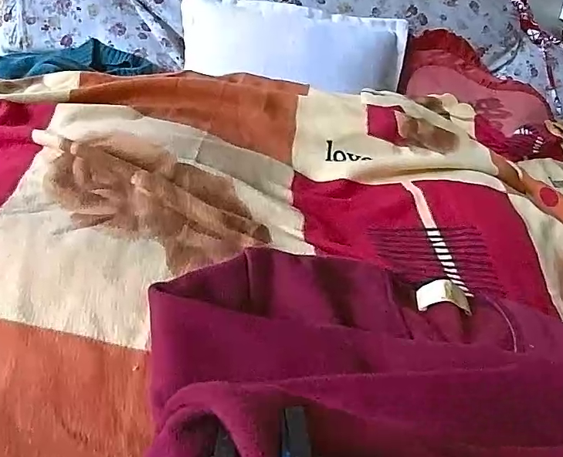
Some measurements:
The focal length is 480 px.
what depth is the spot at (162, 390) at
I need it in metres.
Somewhere near 0.222 m.
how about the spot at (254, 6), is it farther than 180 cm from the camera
No
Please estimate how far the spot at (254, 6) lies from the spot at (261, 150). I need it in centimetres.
Roughly 43.7 cm.
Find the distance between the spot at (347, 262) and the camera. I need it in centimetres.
Maybe 32.0 cm.
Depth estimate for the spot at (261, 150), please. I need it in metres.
Roughly 0.497 m from the viewpoint.
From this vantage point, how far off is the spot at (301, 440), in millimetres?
The camera is 95 mm from the spot at (301, 440).
